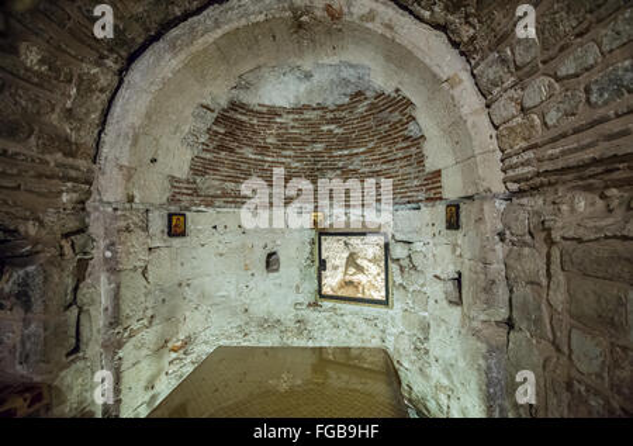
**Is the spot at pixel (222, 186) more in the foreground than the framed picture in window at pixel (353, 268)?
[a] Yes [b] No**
[a]

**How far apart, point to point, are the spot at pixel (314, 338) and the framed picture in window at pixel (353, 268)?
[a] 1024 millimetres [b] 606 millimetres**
[b]

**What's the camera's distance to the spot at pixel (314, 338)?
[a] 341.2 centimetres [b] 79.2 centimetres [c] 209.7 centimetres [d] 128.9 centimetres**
[c]

